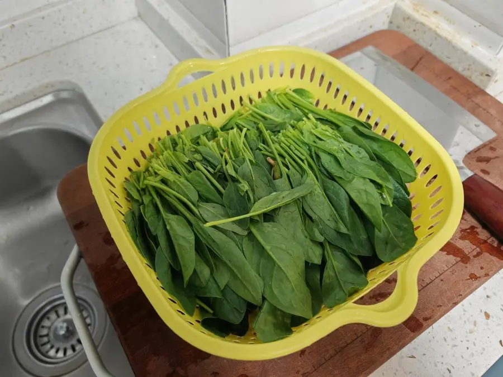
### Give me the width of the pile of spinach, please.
around 22.2 cm

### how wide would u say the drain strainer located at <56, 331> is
around 8.0 cm

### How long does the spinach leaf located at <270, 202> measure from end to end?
around 8.7 cm

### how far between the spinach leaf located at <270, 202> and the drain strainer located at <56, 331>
around 32.6 cm

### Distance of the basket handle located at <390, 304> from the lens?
around 38.5 cm

